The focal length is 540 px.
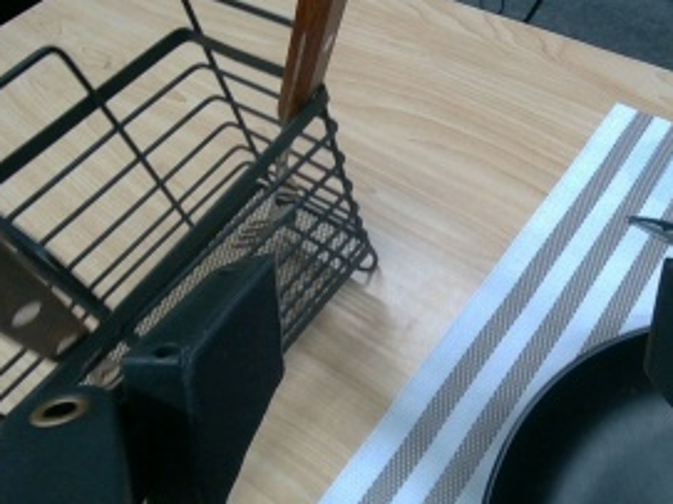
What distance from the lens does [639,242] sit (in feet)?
0.89

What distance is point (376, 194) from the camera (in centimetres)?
32.8

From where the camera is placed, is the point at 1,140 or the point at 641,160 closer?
the point at 641,160

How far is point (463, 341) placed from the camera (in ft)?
0.86

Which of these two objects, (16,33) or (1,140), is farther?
(16,33)

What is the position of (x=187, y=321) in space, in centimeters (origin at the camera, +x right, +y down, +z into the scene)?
(-2.0, 0.9, 7.6)

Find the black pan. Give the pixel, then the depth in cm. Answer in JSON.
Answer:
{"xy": [607, 463], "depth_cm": 21.0}

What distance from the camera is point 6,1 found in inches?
43.27

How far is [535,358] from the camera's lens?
24.9cm

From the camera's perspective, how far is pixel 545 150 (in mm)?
319

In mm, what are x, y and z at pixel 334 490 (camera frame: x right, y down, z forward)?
(-1, 106, 238)

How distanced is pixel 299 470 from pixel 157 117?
0.911ft

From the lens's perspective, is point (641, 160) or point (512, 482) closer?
point (512, 482)

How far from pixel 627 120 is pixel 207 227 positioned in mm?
276

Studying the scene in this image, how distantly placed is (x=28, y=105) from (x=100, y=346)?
1.200 feet

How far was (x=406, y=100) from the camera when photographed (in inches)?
14.56

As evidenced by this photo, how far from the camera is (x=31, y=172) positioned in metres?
0.40

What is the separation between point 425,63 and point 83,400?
1.205 ft
